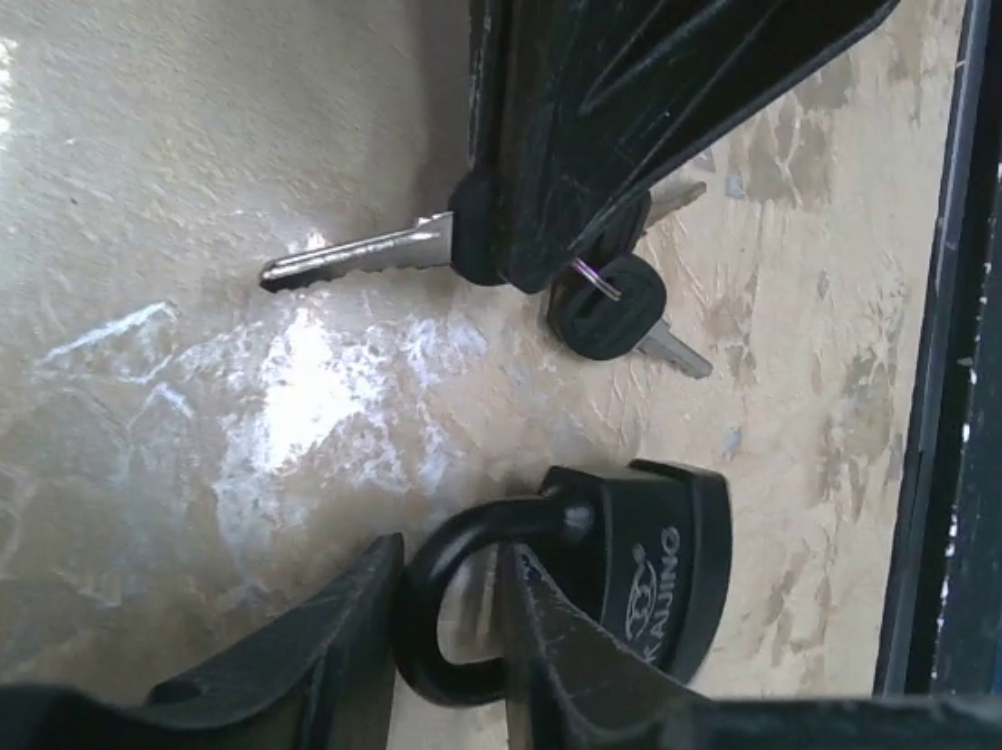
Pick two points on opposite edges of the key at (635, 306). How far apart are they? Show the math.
Physical size ~ 2.2 cm
Edge pixels: (627, 353), (643, 262)
Size in pixels = sqrt((643 - 627)**2 + (353 - 262)**2) = 92 px
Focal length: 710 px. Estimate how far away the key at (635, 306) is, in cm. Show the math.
Depth = focal length * physical size / size in pixels = 710 * 2.2 / 92 = 17.0 cm
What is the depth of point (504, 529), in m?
0.143
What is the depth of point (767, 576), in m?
0.229
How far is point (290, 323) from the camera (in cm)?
13.8
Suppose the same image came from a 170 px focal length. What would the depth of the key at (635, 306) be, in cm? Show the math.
Depth = focal length * physical size / size in pixels = 170 * 2.2 / 92 = 4.1 cm
